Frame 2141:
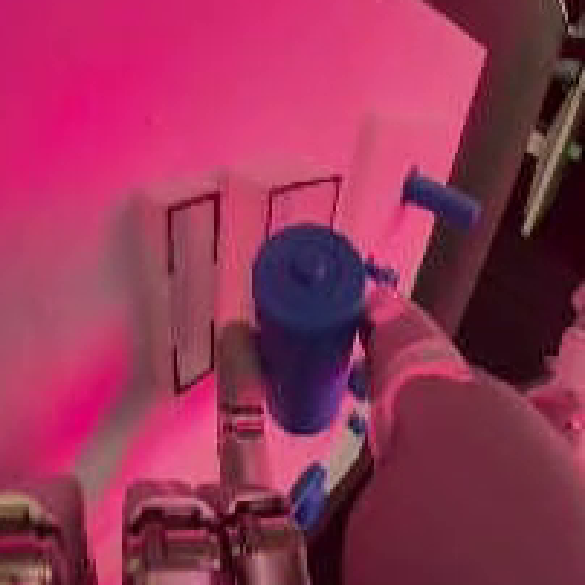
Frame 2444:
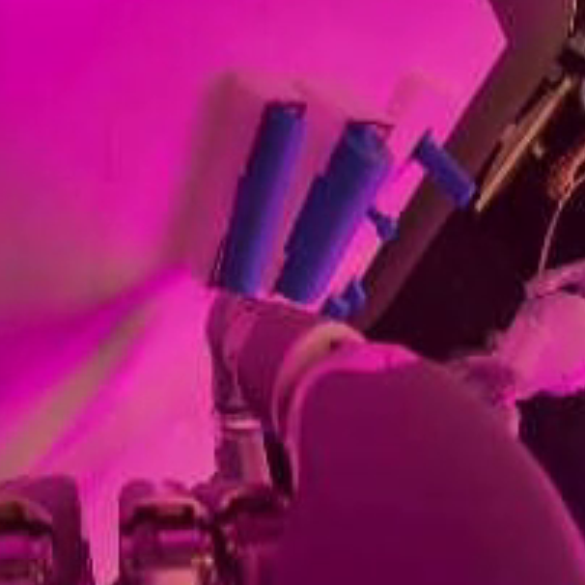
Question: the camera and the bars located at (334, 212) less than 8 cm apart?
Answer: no

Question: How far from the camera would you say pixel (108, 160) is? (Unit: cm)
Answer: 8.8 cm

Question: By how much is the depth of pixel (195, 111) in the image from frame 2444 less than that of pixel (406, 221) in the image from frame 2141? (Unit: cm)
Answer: 16.3 cm

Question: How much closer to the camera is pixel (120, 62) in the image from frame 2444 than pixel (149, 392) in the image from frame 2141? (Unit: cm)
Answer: 6.1 cm

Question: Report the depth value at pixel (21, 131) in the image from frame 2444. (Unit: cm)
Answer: 6.5 cm

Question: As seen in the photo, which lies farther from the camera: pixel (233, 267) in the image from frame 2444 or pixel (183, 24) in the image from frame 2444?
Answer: pixel (233, 267) in the image from frame 2444

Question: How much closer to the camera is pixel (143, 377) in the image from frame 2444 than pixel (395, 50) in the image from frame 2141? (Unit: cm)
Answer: 3.0 cm

